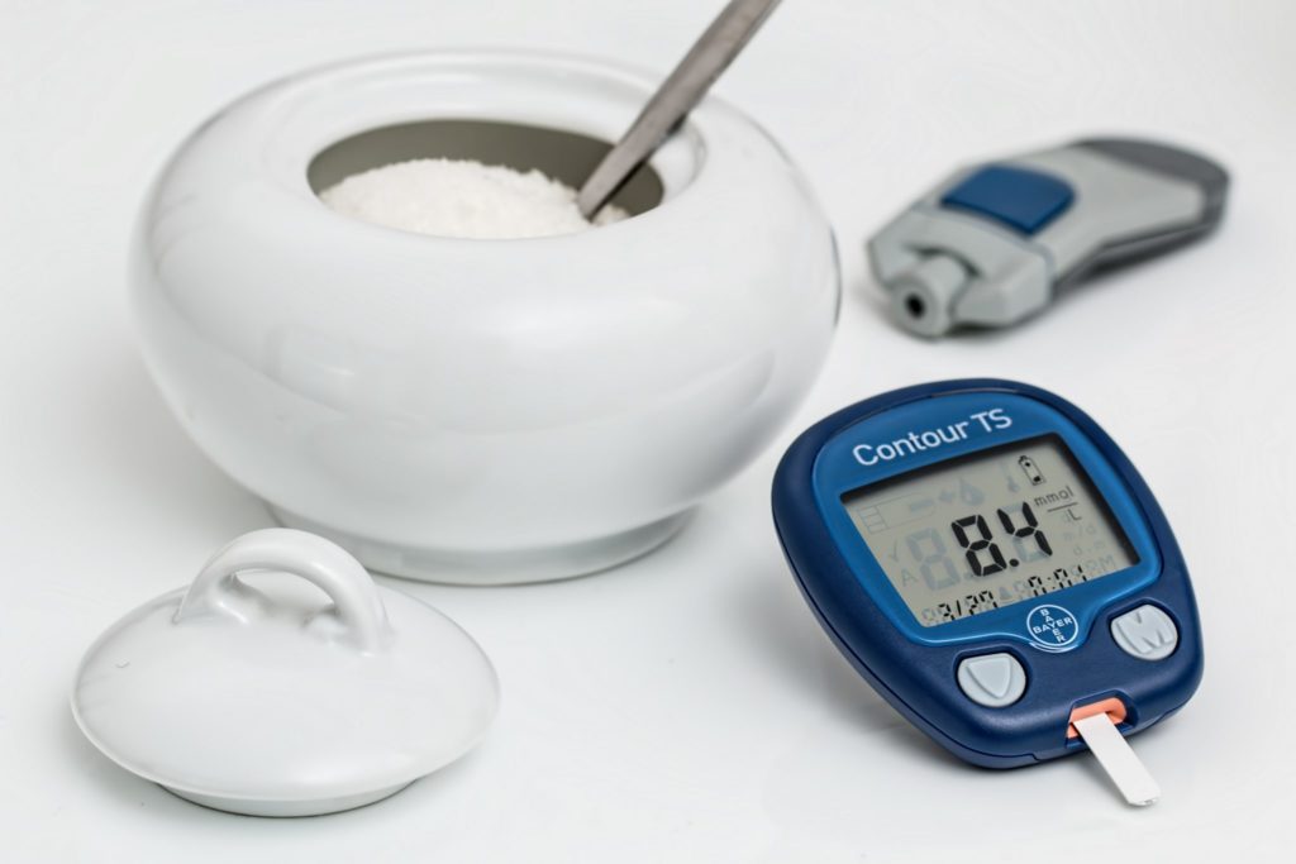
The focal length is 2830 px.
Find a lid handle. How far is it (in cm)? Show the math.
Position in the image: (291, 562)
Opposite edges: (204, 564), (380, 598)
Apparent size = √((380 - 204)² + (598 - 564)²) = 179 px
True size ≈ 2.7 cm
Depth = focal length · true size / apparent size = 2830 · 2.7 / 179 = 42.7 cm
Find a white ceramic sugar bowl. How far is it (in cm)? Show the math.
Position in the image: (480, 327)
Opposite edges: (138, 301), (827, 337)
Apparent size = √((827 - 138)² + (337 - 301)²) = 690 px
True size ≈ 11.3 cm
Depth = focal length · true size / apparent size = 2830 · 11.3 / 690 = 46.3 cm
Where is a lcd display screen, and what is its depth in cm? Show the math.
Position in the image: (989, 529)
Opposite edges: (865, 539), (1114, 521)
Apparent size = √((1114 - 865)² + (539 - 521)²) = 250 px
True size ≈ 4.1 cm
Depth = focal length · true size / apparent size = 2830 · 4.1 / 250 = 46.4 cm
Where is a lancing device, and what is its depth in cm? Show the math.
Position in the image: (1039, 229)
Opposite edges: (878, 281), (1224, 170)
Apparent size = √((1224 - 878)² + (281 - 170)²) = 363 px
True size ≈ 7.7 cm
Depth = focal length · true size / apparent size = 2830 · 7.7 / 363 = 60.0 cm
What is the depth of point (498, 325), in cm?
45.0
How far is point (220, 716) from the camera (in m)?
0.415
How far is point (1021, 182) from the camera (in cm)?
60.7
